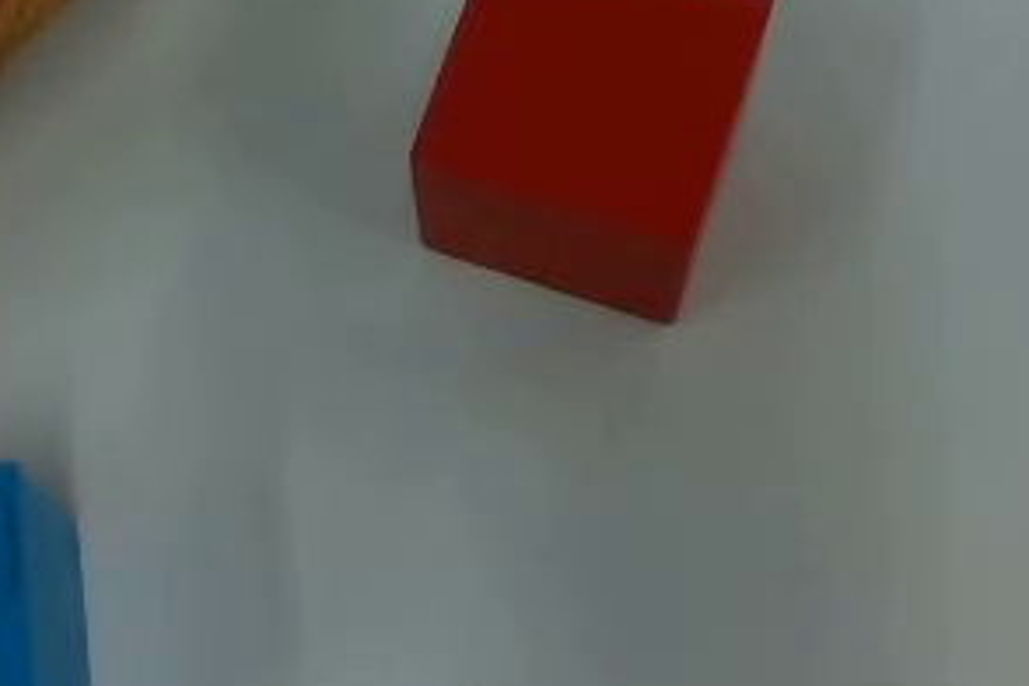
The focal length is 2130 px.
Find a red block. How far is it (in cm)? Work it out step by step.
Location: (586, 99)
Opposite edges: (441, 70), (722, 157)
Size in the image = √((722 - 441)² + (157 - 70)²) = 294 px
Actual size ≈ 4.9 cm
Distance from the camera = focal length · actual size / size in the image = 2130 · 4.9 / 294 = 35.5 cm
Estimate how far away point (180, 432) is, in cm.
39.0
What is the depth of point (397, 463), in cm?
38.7
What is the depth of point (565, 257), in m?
0.376
